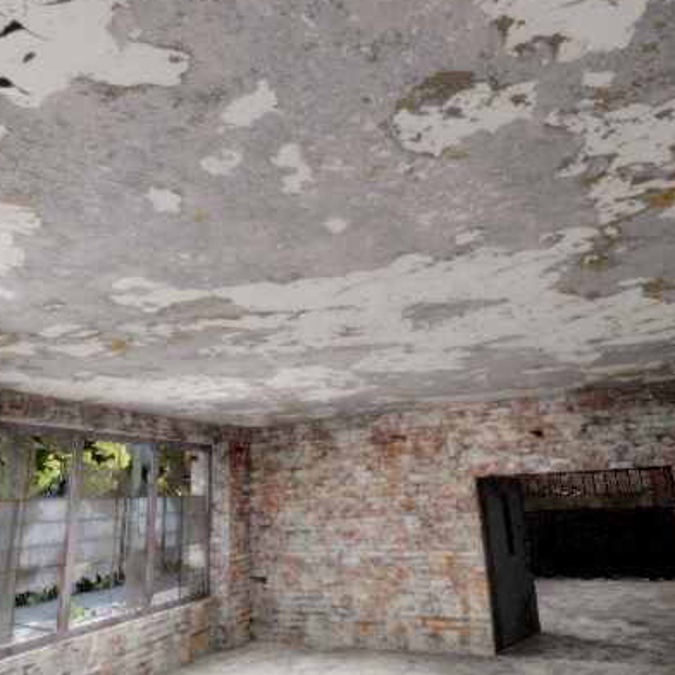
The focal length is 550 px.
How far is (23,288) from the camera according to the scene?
10.0 feet

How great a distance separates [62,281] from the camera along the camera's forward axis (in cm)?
299

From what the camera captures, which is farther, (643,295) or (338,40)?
(643,295)

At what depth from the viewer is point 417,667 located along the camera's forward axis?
22.1ft

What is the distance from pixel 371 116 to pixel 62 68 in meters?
0.93

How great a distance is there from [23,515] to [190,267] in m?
22.7

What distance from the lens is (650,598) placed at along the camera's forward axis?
10.2 m

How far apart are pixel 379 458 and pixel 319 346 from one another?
4.16 meters

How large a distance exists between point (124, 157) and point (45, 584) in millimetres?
24707

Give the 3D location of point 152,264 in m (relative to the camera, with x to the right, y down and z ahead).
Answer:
(-0.96, -0.38, 2.83)

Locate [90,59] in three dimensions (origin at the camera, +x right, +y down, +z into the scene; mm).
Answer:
(-687, -775, 1518)

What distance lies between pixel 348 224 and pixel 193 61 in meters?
1.11

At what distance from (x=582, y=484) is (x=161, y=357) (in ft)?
45.5

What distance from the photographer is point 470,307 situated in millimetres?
3749

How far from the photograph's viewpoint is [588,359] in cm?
545

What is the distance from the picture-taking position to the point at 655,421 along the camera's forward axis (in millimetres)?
6991

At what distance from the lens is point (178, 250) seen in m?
2.69

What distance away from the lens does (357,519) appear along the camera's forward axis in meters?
8.16

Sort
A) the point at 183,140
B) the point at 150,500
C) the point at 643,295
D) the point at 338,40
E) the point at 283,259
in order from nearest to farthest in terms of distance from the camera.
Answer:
the point at 338,40 < the point at 183,140 < the point at 283,259 < the point at 643,295 < the point at 150,500

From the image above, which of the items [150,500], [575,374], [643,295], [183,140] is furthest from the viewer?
[150,500]

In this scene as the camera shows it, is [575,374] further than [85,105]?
Yes

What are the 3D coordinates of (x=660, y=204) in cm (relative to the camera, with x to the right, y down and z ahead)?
(145, -60, 248)

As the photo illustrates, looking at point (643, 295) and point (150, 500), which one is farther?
point (150, 500)
